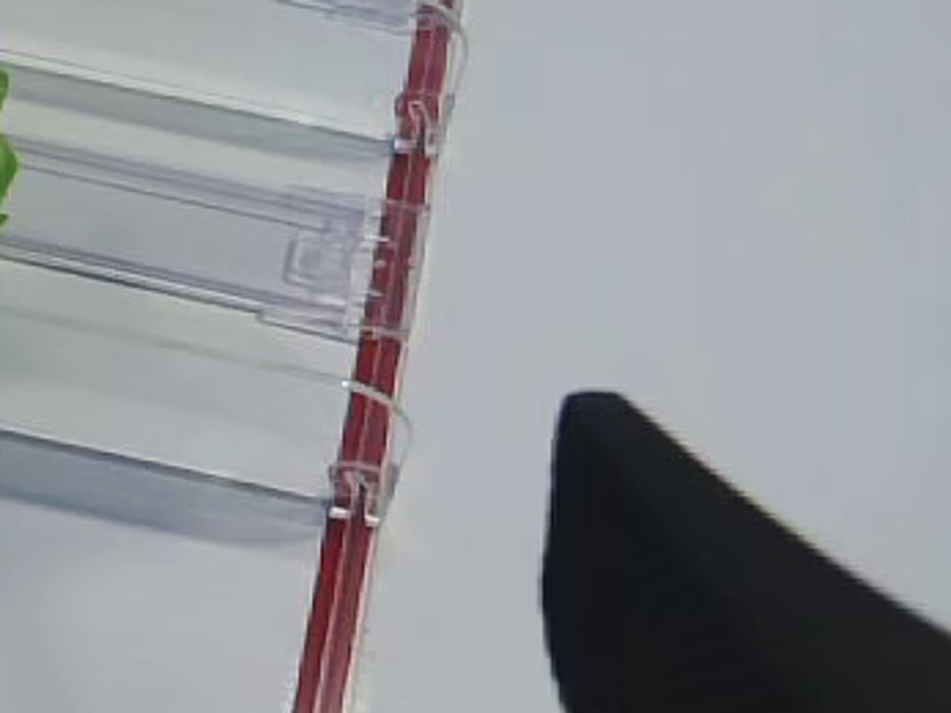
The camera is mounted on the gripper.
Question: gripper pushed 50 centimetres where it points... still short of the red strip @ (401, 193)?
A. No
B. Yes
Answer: A

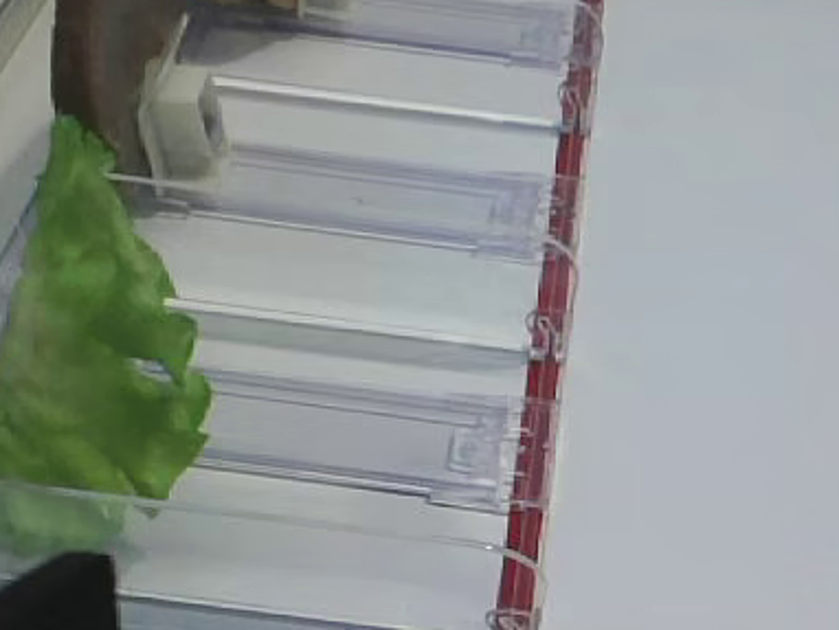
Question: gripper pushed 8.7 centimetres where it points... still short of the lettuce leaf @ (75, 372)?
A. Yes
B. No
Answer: A

